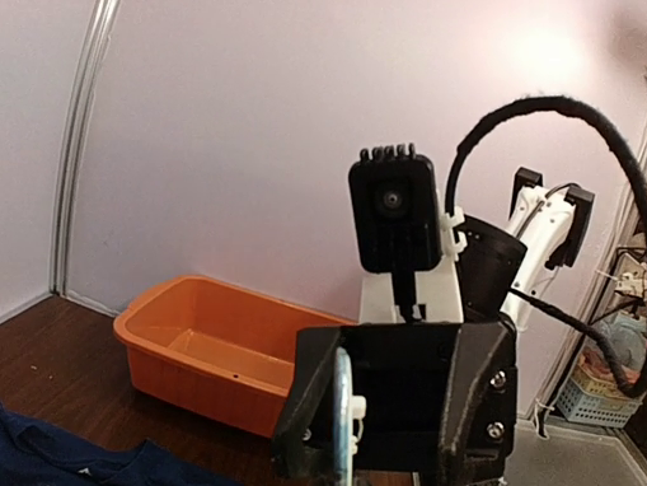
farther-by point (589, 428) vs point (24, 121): 167 mm.
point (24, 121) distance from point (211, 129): 333 mm.
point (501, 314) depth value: 280 mm.
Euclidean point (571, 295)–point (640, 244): 166 mm.
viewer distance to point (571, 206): 389 mm.
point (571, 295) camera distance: 701 mm.
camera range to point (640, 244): 637 mm.
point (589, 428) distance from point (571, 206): 656 mm.
